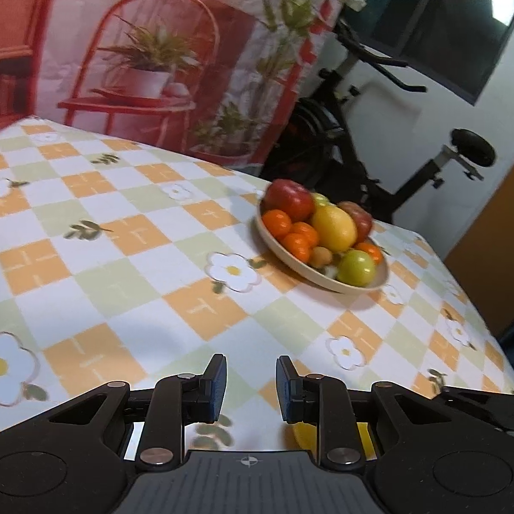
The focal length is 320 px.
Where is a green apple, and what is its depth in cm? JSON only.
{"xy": [354, 269], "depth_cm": 33.9}
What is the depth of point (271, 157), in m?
1.445
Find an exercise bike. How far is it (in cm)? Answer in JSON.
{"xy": [314, 152], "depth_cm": 130.5}
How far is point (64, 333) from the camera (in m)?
0.197
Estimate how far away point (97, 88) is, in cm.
62.9
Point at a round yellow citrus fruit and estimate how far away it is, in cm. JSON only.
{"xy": [335, 227], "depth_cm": 37.1}
